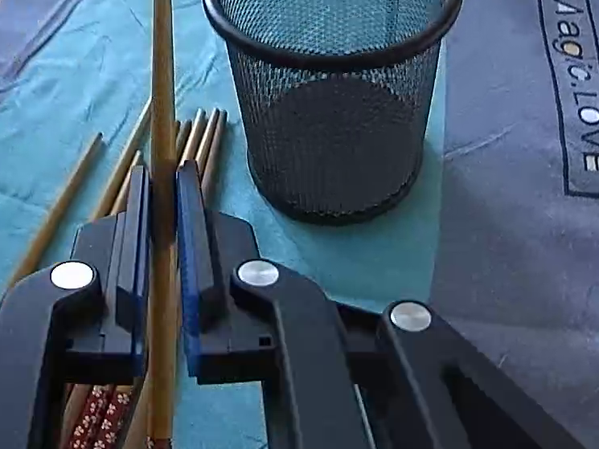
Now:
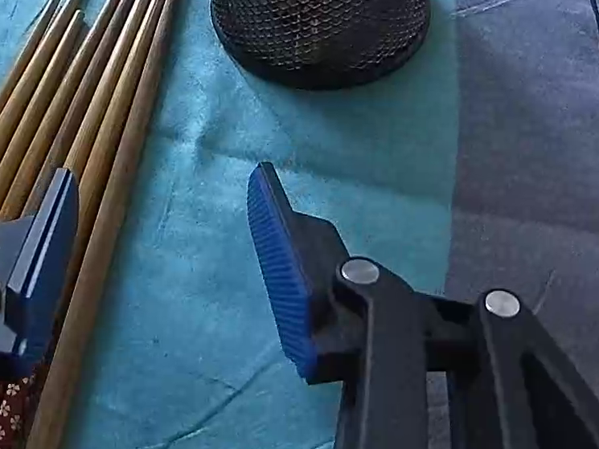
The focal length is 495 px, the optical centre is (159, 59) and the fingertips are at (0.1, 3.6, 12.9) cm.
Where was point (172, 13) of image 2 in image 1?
[216, 159]
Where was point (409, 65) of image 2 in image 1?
[403, 203]
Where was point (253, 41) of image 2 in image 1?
[281, 184]
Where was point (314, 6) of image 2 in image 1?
[329, 156]
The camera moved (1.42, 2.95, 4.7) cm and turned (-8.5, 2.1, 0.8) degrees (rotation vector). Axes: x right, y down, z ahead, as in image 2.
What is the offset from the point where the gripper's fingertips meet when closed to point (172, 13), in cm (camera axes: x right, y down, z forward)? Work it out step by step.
Match in image 1: (216, 159)
Lens distortion: small
With the camera's turn undone = (216, 159) rotated by (8.5, -2.1, -0.8) degrees = (198, 83)
Shift in y = 83 - 13 = 70 px
Pixels from centre = 83 - 59 = 24 px
Depth = (focal length · move down - pixels from centre · move ahead) / shift = (495 · 2.95 - 24 · 4.7) / 70 = (1460.25 - 112.8) / 70 = 1347.45 / 70 = 19.2 cm
Right of the camera = (x - centre x) · depth / focal length = (172 - 159) · 19.2 / 495 = 0.5 cm
Down from the camera = (y - centre y) · depth / focal length = (13 - 59) · 19.2 / 495 = -1.8 cm
From the fingertips = (right, down, depth) - fingertips = (0.5, -1.8, 19.2) - (0.1, 3.6, 12.9) = (0.4, -5.4, 6.3) cm
Between the fingers? no
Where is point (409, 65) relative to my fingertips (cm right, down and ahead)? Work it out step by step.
Match in image 1: (403, 203)
Lens distortion: too large to triangulate
Depth ≈ 15.0 cm
Right of the camera ≈ 8.3 cm
Down from the camera ≈ 0.2 cm
From the fingertips = (right, down, depth) - fingertips = (8.3, 0.2, 15.0) - (0.1, 3.6, 12.9) = (8.2, -3.4, 2.1) cm
Between the fingers? no
